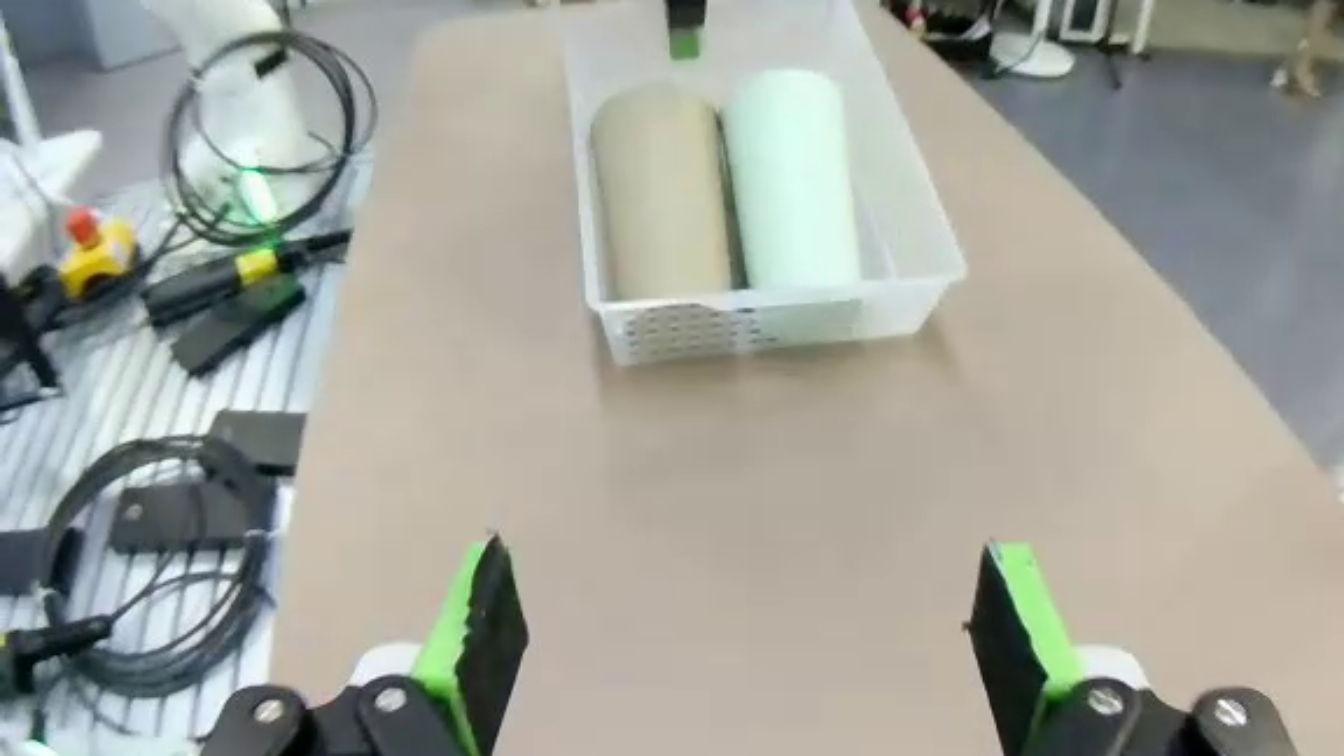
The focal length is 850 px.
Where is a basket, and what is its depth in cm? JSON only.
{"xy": [785, 24], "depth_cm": 62.4}
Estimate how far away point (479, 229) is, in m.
0.618
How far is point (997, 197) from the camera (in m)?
0.672
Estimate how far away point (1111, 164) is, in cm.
254.2
